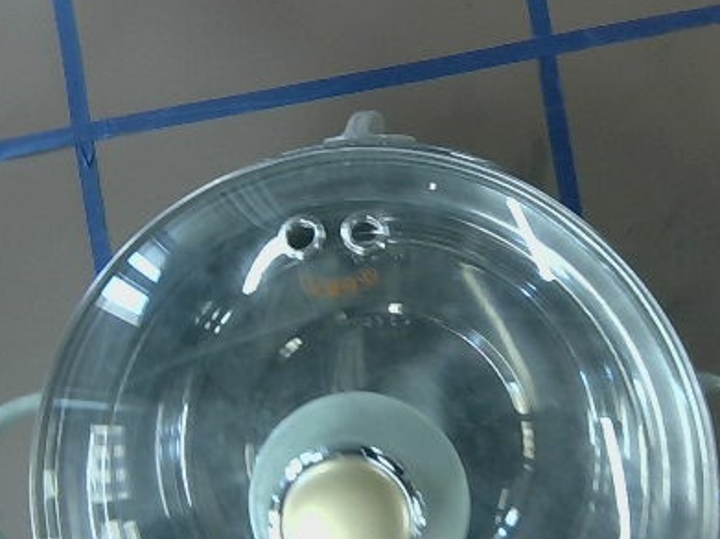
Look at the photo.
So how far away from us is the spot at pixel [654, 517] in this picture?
0.300 m
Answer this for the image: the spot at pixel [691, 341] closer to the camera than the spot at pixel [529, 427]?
No
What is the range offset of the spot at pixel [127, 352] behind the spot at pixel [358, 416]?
0.068 m
